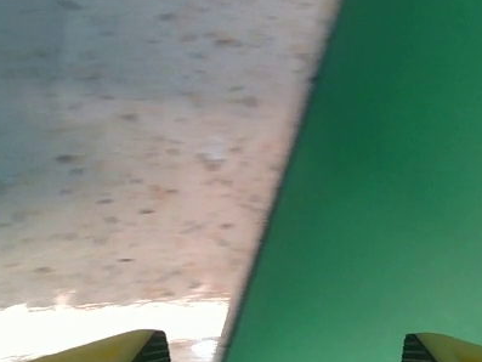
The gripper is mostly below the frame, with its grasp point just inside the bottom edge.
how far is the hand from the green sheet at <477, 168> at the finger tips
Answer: 12.1 centimetres, roughly.
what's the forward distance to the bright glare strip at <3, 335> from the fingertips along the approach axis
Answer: Roughly 2.2 centimetres ahead of the tips.
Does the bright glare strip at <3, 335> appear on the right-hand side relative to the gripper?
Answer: No
